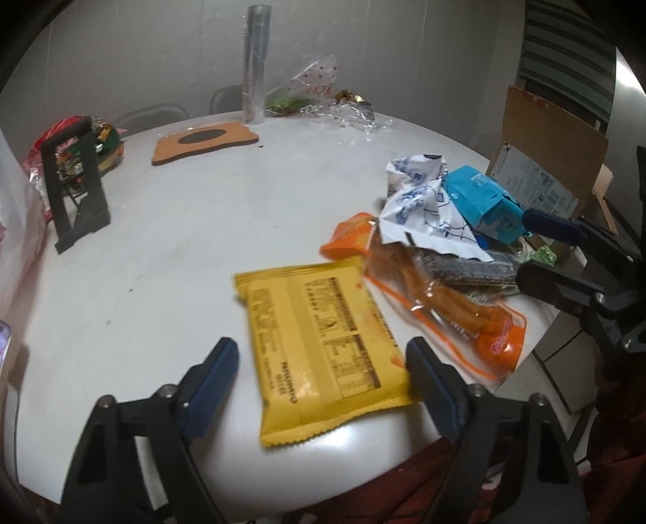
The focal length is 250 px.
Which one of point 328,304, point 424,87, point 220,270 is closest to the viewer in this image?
point 328,304

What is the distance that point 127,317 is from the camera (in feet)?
0.406

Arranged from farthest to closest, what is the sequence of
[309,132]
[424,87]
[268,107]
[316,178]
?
[424,87] → [268,107] → [309,132] → [316,178]

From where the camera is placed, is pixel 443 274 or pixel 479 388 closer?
pixel 479 388

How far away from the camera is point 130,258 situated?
15.9 cm

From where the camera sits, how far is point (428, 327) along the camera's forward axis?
0.140 m

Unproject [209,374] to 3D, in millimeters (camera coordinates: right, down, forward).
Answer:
(-43, 39, 82)

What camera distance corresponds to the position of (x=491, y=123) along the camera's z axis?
135.6cm

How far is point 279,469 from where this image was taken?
8.3 cm

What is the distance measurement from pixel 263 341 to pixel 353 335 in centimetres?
4.3

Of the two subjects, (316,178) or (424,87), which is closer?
(316,178)

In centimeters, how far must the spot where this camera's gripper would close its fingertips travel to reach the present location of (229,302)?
6.0

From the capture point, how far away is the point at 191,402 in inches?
2.58

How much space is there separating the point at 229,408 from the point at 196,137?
0.456 meters

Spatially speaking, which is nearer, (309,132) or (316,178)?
(316,178)

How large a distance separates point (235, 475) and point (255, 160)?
0.335 metres

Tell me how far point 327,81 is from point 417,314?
566 millimetres

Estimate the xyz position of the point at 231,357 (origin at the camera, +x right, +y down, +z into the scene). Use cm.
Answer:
(-4.2, 3.9, 10.4)

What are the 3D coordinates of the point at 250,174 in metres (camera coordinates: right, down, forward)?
(-0.084, -0.116, 0.268)

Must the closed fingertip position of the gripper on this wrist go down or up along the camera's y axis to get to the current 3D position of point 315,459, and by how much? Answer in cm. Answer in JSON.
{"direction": "down", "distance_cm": 4.9}

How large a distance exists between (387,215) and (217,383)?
0.140 meters

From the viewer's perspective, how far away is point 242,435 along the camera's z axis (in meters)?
0.092

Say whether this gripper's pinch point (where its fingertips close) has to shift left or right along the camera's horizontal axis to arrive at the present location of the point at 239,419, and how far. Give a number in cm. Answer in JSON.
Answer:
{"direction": "left", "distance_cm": 3.9}

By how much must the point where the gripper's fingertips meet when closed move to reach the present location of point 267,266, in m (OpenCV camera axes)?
(-0.037, -0.039, 0.038)

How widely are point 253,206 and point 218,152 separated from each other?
18.5 cm

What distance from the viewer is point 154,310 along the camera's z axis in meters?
0.132

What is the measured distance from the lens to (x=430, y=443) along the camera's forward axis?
0.094 m
